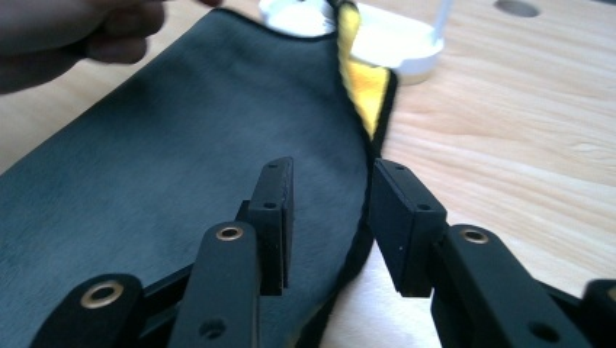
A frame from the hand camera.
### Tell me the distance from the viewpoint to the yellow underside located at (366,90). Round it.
Its depth is about 9 inches.

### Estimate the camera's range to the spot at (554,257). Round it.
It's roughly 6 inches from the lens.

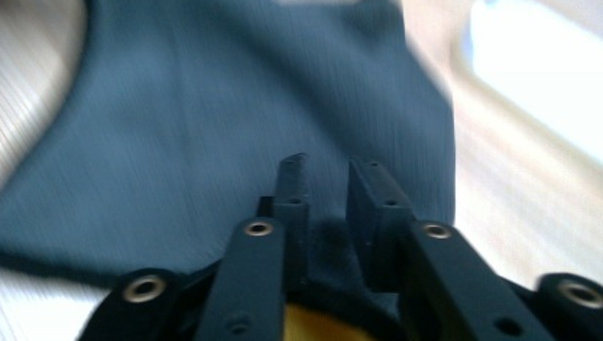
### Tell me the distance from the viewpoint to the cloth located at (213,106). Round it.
Its depth is about 6 inches.

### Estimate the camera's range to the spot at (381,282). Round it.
It's roughly 3 inches from the lens.

